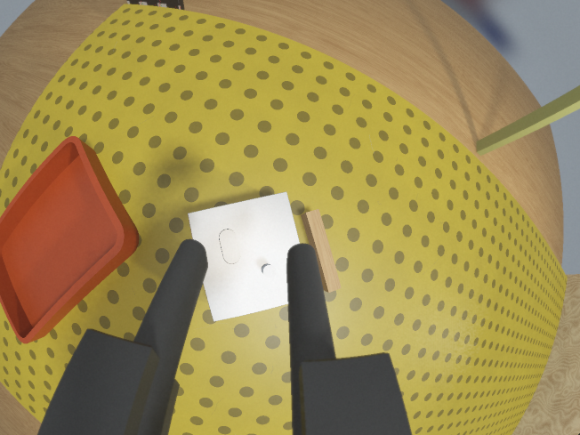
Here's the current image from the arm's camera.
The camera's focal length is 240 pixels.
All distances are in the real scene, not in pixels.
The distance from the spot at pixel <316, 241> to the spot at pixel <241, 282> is 7.8 cm.
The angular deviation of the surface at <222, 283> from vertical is 90 deg.
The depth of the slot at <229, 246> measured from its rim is 0.6 cm.
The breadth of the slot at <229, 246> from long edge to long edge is 1.4 cm.
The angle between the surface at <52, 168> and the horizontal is 90 deg.
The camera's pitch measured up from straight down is 14 deg.
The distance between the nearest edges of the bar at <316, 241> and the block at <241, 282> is 1.8 cm.
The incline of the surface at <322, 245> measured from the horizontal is 0 deg.
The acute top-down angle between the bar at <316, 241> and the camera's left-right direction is 73 deg.
